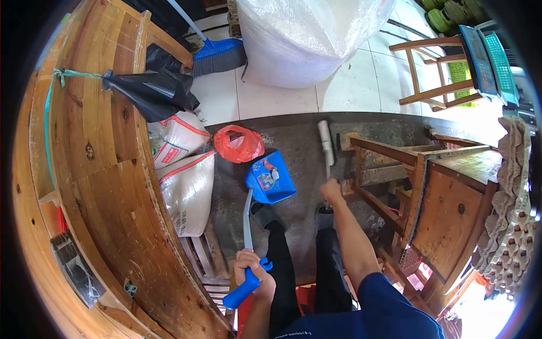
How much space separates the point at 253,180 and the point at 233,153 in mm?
258

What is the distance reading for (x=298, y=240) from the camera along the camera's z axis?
108.0 centimetres

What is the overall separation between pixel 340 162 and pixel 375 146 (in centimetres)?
32.5

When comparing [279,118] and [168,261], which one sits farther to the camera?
[279,118]

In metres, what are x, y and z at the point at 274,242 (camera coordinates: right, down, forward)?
(-0.015, 0.336, 0.836)

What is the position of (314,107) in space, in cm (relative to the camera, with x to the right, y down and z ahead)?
(18.6, -34.5, 82.1)

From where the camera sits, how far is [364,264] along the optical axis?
1.048 ft

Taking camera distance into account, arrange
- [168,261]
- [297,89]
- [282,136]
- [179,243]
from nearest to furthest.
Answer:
1. [168,261]
2. [179,243]
3. [297,89]
4. [282,136]

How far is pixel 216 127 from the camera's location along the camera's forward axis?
0.838 metres

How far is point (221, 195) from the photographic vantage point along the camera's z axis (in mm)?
979

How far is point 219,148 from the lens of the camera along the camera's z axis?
2.292ft

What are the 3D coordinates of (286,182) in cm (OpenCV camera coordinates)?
(5.1, 3.7, 96.2)

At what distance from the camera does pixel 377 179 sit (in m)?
0.814

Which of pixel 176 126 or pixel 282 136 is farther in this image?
pixel 282 136

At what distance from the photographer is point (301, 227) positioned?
105.6 centimetres

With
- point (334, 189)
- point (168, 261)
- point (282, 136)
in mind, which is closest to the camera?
point (168, 261)

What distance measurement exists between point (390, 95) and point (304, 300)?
1.248m

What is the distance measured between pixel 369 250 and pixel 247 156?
0.559 meters

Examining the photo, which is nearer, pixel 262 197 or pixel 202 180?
pixel 202 180

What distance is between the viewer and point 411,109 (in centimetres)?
83.0

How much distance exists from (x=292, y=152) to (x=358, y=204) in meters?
0.533

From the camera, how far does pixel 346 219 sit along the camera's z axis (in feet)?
1.403

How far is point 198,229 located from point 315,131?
80.3 centimetres
